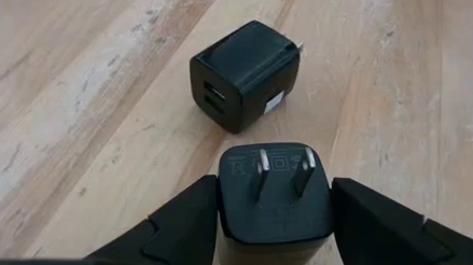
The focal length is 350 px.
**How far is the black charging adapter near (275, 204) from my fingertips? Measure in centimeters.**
1.4 cm

